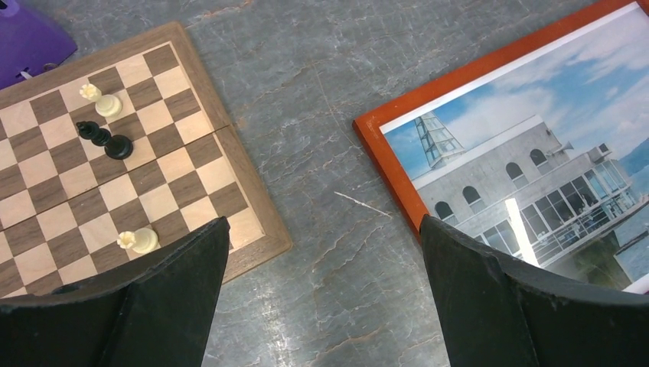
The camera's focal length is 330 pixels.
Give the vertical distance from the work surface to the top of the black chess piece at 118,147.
9 centimeters
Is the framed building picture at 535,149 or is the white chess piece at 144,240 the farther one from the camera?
the framed building picture
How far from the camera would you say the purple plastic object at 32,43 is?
34 centimeters
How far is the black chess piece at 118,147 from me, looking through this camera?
32 centimeters
